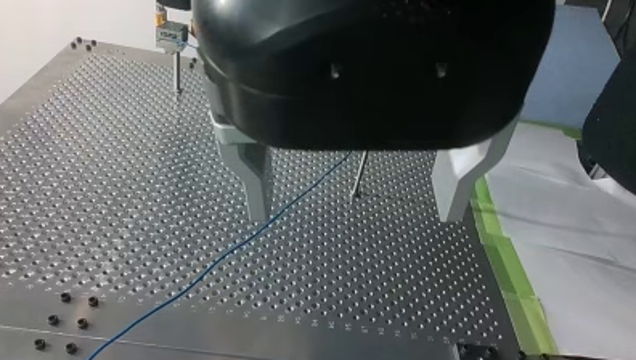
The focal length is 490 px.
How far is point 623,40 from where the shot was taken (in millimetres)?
1345

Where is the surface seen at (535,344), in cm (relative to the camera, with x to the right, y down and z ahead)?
(26.7, 20.2, 59.6)

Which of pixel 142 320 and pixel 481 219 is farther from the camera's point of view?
pixel 481 219

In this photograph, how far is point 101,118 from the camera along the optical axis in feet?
2.717

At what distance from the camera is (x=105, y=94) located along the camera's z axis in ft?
2.924

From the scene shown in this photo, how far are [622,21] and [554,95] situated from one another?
0.354m

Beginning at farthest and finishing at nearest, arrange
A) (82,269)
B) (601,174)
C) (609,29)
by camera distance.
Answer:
(609,29)
(601,174)
(82,269)

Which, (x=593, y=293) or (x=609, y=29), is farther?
(x=609, y=29)

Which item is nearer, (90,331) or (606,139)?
(90,331)

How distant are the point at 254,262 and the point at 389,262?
0.608 ft

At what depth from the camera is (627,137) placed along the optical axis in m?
0.974

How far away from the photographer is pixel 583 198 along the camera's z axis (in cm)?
92.5

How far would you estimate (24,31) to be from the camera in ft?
4.977

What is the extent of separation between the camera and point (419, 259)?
685mm

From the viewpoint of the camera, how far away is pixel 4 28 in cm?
151.3

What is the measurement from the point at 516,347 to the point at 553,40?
104.9cm

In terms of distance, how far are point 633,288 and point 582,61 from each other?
792 mm

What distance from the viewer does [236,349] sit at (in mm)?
519

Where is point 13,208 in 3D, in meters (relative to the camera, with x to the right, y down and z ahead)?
(-0.390, 0.036, 0.627)

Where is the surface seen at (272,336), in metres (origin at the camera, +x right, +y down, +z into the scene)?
(-0.051, 0.175, 0.540)

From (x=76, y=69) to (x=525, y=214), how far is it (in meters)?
0.868

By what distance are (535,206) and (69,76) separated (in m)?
0.880

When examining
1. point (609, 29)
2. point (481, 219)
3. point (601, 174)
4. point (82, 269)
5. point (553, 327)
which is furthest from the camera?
point (609, 29)
